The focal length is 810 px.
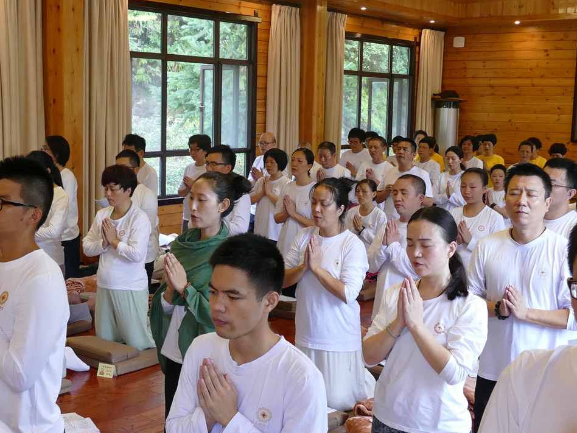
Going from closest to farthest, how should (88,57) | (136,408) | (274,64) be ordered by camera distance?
(136,408) < (88,57) < (274,64)

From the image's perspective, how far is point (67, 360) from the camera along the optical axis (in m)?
5.56

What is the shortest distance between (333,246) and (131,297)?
2019 mm

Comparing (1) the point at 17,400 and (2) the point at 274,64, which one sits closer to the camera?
(1) the point at 17,400

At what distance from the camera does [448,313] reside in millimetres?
3380

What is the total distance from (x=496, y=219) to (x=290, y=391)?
371 cm

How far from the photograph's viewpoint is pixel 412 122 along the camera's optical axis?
15.1m

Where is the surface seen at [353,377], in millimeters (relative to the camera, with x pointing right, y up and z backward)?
(409, -1017, -5198)

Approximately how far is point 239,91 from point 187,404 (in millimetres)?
9420

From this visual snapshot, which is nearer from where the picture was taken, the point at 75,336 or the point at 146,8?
the point at 75,336

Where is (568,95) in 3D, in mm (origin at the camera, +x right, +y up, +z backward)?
(4848, 2102, -14406)

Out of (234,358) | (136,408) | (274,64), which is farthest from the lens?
(274,64)

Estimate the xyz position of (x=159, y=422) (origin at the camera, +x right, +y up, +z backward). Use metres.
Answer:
(-0.80, -1.28, -5.01)

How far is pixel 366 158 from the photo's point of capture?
1088cm

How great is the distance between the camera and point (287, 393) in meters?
2.27

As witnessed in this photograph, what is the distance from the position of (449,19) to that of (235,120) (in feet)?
16.3

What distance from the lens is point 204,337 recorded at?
250 centimetres

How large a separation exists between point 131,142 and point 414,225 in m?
5.15

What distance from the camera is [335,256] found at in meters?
4.79

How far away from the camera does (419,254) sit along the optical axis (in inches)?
132

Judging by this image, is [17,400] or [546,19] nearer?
[17,400]

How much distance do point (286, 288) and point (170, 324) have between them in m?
3.28

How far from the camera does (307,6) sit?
1178cm
